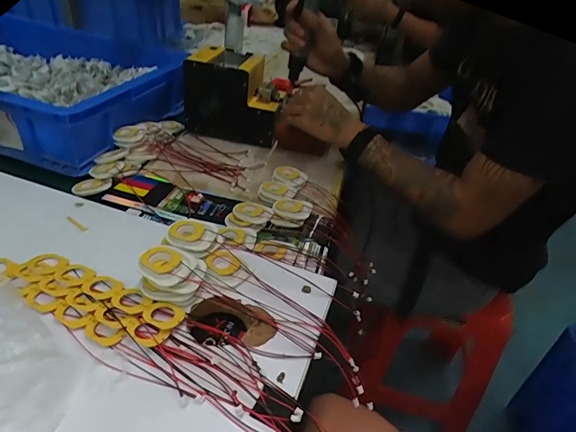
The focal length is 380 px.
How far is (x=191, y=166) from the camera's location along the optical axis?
26.84 inches

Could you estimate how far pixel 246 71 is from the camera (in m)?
0.690

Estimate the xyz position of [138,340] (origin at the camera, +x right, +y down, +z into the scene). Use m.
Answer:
(-0.138, 0.114, 0.351)

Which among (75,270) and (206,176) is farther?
(206,176)

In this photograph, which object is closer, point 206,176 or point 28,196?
point 28,196

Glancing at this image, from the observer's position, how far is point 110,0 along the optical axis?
975 millimetres

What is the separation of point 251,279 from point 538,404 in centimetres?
87.7

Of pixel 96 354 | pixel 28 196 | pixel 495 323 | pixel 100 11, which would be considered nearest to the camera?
pixel 96 354

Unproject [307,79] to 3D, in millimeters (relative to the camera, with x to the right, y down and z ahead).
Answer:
(56, -398, 1108)

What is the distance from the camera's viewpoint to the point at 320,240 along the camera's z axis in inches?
21.77

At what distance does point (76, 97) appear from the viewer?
0.825 m

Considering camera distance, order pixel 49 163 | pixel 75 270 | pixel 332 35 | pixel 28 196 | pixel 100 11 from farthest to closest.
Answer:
pixel 100 11, pixel 332 35, pixel 49 163, pixel 28 196, pixel 75 270

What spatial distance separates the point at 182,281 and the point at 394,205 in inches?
17.50

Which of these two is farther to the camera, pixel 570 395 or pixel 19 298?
pixel 570 395

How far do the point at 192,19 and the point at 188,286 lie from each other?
1.276 meters

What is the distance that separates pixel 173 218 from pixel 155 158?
164mm

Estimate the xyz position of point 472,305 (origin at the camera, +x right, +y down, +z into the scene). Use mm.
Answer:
(379, 183, 784)

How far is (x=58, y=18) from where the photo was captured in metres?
0.970

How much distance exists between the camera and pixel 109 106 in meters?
0.660

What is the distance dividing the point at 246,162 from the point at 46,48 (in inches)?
27.31

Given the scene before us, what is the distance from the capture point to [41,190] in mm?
522

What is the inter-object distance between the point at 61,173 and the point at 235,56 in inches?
16.04

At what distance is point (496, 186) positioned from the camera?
54.4cm
